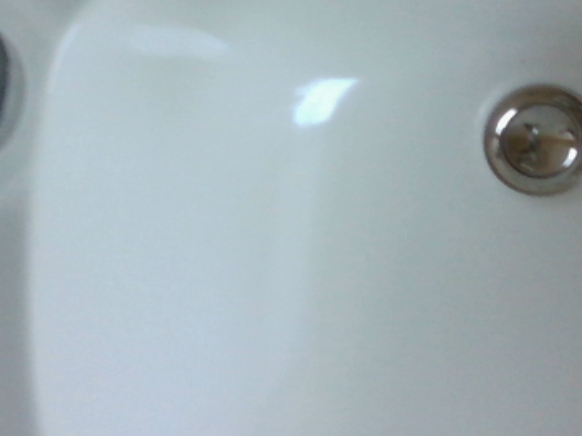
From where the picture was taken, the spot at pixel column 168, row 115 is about 36 cm away.
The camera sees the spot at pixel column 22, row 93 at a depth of 36 cm.
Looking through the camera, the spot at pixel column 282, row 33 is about 36 cm away.
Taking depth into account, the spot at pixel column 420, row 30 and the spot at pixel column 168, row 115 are 10 cm apart.
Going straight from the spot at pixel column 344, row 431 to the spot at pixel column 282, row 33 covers 14 cm.
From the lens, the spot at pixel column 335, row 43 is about 36 cm away.
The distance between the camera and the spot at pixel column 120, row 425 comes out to 36 cm.
